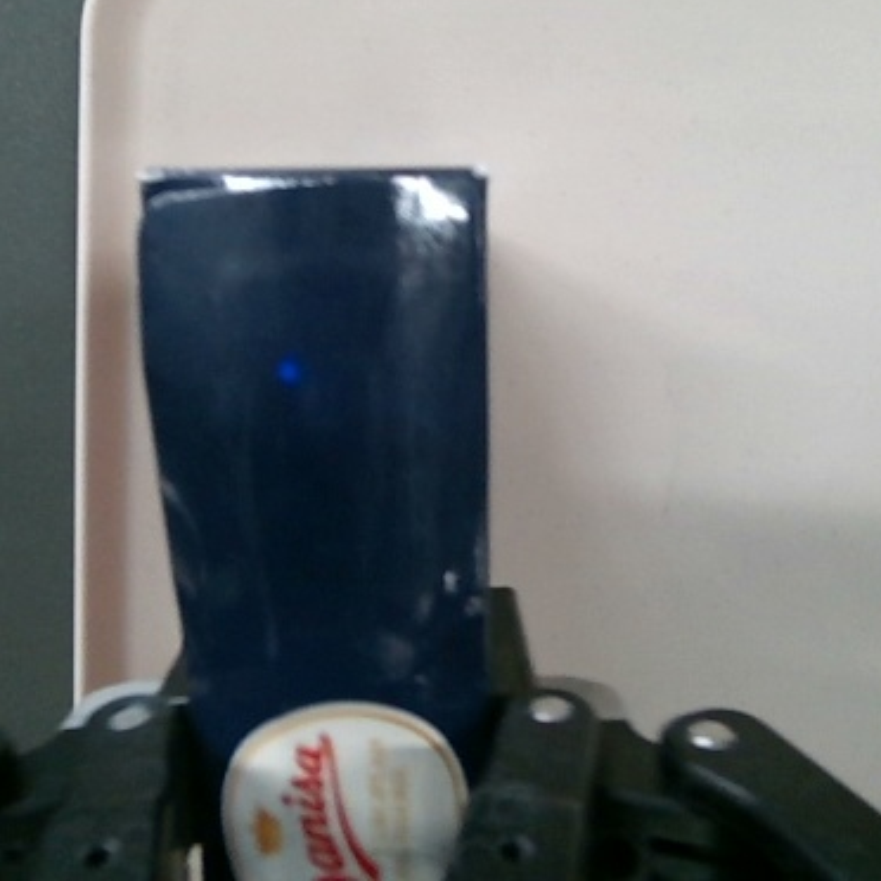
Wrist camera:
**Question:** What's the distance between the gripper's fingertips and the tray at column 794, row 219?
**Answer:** roughly 14.0 centimetres

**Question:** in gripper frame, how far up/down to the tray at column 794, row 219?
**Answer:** 6.8 centimetres up

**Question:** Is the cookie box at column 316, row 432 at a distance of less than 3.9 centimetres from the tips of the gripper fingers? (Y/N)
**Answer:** N

